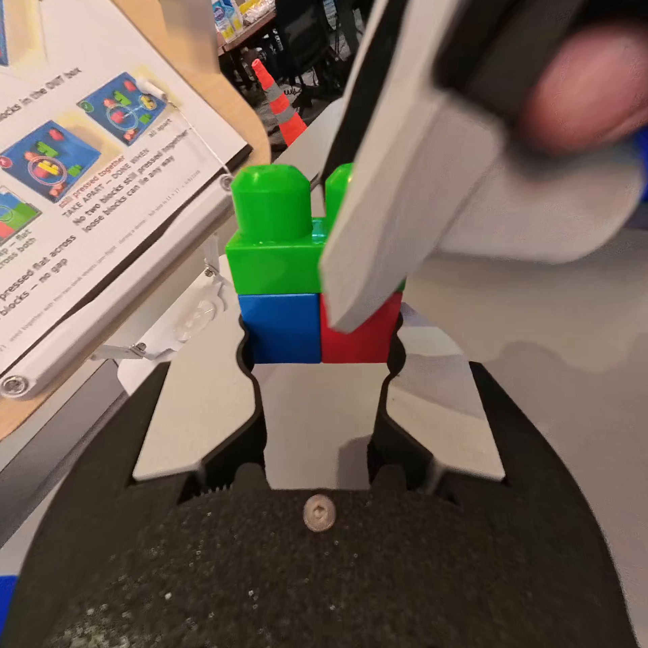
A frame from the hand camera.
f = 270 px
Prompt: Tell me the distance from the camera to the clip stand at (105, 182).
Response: 19.3 cm

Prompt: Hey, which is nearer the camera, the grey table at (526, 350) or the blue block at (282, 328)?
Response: the blue block

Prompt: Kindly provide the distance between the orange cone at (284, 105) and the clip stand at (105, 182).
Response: 173.3 cm

